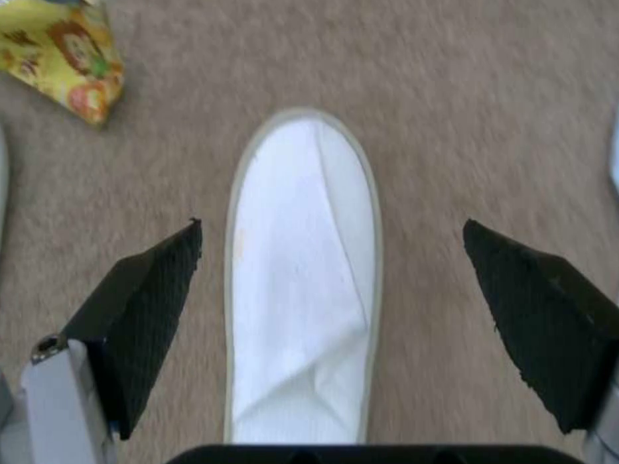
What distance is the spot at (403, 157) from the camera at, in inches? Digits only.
9.3

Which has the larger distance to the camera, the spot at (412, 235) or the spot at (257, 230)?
spot at (412, 235)

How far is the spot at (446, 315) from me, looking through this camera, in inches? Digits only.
8.5

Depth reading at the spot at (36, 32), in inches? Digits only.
8.2

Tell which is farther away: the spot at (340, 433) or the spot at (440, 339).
spot at (440, 339)

